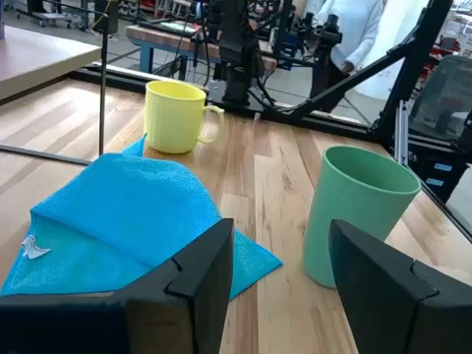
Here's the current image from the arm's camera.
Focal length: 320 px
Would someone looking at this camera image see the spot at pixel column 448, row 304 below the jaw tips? yes
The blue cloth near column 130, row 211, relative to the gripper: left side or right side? left
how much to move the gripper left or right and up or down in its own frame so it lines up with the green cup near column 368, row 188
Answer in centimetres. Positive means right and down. (+7.3, +3.3)
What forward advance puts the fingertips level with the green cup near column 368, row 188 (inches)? 5.0
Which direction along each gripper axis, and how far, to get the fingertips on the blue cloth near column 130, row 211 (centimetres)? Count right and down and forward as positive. (-12.8, +7.2, +16.8)
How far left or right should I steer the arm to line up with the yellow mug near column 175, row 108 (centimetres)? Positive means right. -12.5
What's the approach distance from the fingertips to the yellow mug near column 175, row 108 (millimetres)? 348
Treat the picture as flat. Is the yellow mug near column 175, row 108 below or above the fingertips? above
